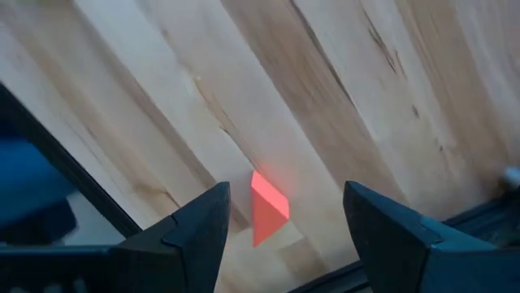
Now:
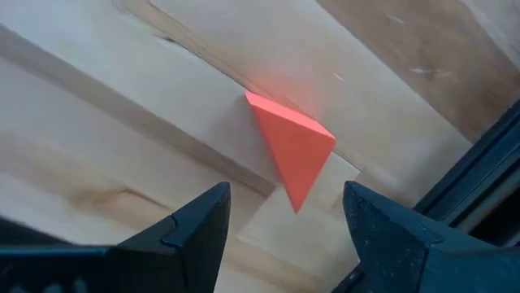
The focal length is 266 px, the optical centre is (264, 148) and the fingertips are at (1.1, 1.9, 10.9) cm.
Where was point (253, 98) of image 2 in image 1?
[256, 176]
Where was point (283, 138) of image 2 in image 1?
[261, 208]
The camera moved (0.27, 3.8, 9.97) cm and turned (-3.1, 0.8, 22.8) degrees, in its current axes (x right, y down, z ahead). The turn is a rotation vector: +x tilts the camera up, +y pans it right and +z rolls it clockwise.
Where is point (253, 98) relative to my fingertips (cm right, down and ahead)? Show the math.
In image 1: (256, 176)
Lens distortion: small
Corrected for the turn = (256, 176) rotated by (3.1, -0.8, -22.8) degrees = (261, 164)
Shift in y = 164 - 98 = 66 px
Pixels from centre = 164 - 148 = 16 px
Depth = (focal length × move down - pixels from centre × move ahead) / shift = (266 × 3.8 - 16 × 9.97) / 66 = (1010.8 - 159.52) / 66 = 851.28 / 66 = 12.9 cm
Right of the camera = (x - centre x) × depth / focal length = (253 - 264) × 12.9 / 266 = -0.5 cm
Down from the camera = (y - centre y) × depth / focal length = (98 - 148) × 12.9 / 266 = -2.4 cm
Offset = (right, down, depth) - fingertips = (-0.5, -2.4, 12.9) - (1.1, 1.9, 10.9) = (-1.6, -4.3, 2.0) cm
Would closing now pinch that exact spot? no
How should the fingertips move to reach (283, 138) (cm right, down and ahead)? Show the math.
In image 1: (261, 208)
Lens distortion: small
Corrected for the turn = (261, 208) rotated by (3.1, -0.8, -22.8) degrees = (278, 191)
Shift in y = 191 - 138 = 53 px
Pixels from centre = 191 - 148 = 43 px
Depth = (focal length × move down - pixels from centre × move ahead) / shift = (266 × 3.8 - 43 × 9.97) / 53 = (1010.8 - 428.71) / 53 = 582.09 / 53 = 11.0 cm
Right of the camera = (x - centre x) × depth / focal length = (283 - 264) × 11.0 / 266 = 0.8 cm
Down from the camera = (y - centre y) × depth / focal length = (138 - 148) × 11.0 / 266 = -0.4 cm
Offset = (right, down, depth) - fingertips = (0.8, -0.4, 11.0) - (1.1, 1.9, 10.9) = (-0.3, -2.3, 0.1) cm
Would closing now pinch that exact spot? no
